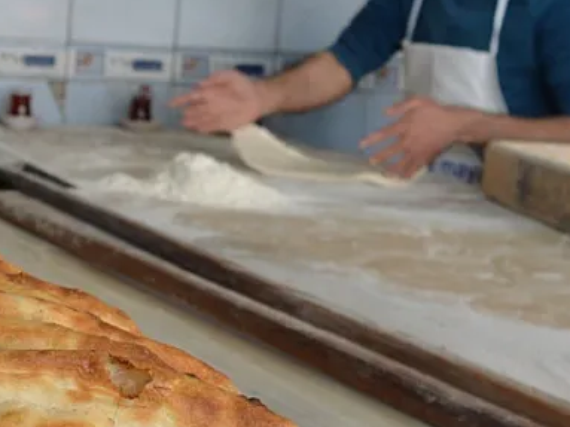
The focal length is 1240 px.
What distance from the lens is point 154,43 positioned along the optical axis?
3.71 metres

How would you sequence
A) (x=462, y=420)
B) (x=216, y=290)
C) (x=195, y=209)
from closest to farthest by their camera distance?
(x=462, y=420)
(x=216, y=290)
(x=195, y=209)

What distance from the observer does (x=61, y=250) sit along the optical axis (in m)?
1.79

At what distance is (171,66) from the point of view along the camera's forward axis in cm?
375

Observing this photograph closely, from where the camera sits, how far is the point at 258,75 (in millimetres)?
3915

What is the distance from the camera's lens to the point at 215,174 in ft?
7.60

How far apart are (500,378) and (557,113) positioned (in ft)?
6.30

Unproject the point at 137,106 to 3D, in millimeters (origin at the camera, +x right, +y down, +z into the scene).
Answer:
(-426, -312, 3585)

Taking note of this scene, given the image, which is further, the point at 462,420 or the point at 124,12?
the point at 124,12

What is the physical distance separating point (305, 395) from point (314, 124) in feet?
9.38

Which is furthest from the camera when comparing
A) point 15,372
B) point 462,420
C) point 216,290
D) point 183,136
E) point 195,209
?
point 183,136

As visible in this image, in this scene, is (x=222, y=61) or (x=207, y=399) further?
(x=222, y=61)

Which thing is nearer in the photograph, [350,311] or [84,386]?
[84,386]

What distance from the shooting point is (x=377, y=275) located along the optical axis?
5.88 feet

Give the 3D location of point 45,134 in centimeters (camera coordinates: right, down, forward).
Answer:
(-63, -21, 322)

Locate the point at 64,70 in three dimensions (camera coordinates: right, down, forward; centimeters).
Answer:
(-64, -42, 359)

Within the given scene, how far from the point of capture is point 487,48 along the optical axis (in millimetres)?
3145

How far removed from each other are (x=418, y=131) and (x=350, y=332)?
125 cm

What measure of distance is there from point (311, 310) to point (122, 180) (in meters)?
0.99

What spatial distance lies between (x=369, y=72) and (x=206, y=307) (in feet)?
7.75

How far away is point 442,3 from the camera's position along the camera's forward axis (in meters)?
3.23

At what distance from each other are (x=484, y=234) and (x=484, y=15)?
1145mm

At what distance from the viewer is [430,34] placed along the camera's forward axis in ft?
10.8
